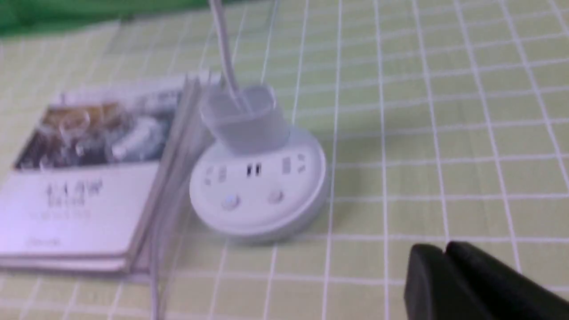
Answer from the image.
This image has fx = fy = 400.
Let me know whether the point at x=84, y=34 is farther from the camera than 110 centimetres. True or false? False.
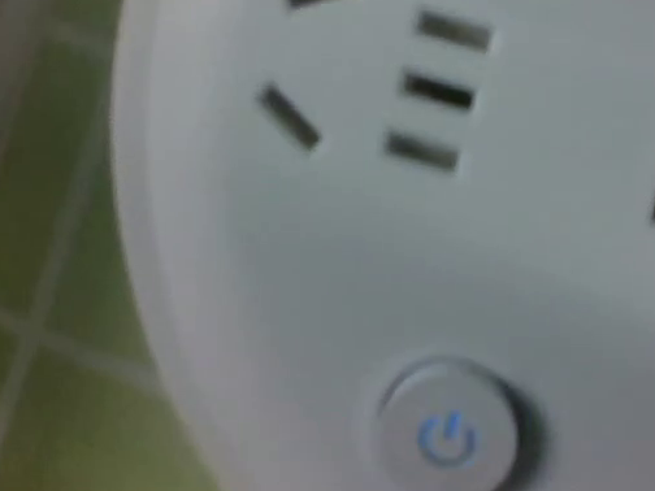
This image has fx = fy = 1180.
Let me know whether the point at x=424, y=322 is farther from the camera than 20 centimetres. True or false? False.
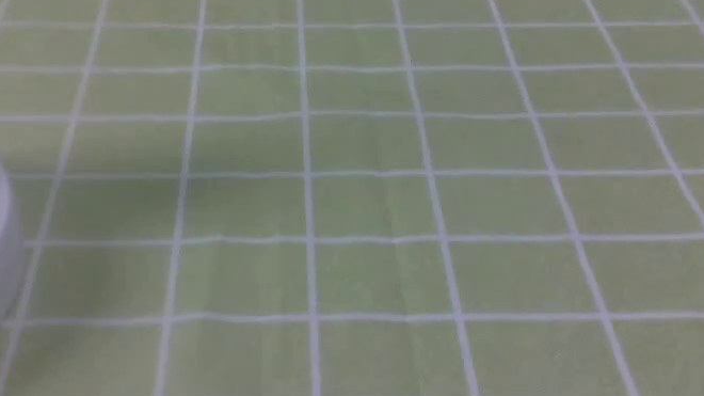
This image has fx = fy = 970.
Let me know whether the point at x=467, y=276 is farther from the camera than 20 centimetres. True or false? True.
